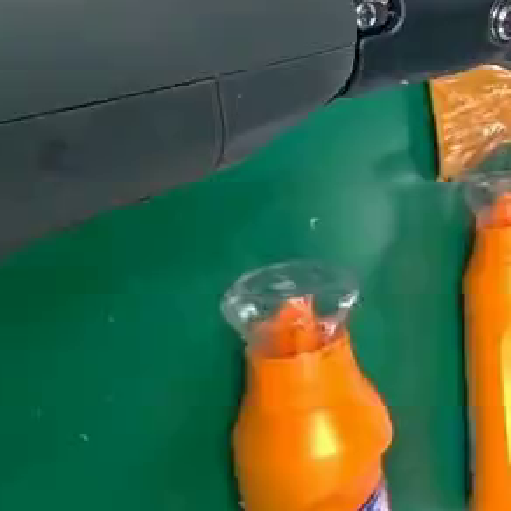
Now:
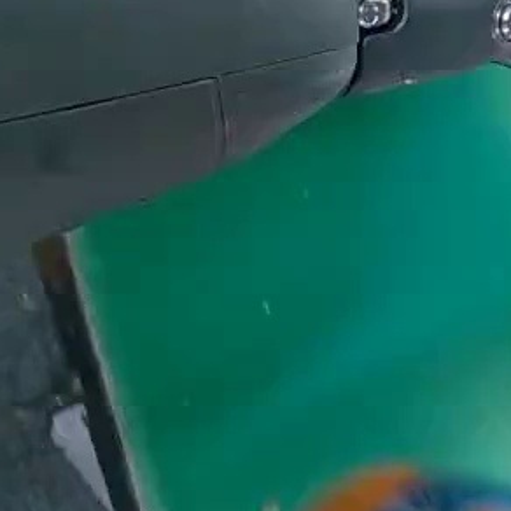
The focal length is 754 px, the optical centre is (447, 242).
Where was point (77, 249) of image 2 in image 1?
out of view
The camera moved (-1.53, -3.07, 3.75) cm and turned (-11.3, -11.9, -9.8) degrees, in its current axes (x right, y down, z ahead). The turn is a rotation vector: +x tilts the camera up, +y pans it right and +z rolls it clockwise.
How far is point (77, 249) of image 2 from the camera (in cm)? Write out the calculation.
In image 1: out of view, so can't triangulate
Depth by eye ≈ 22.5 cm
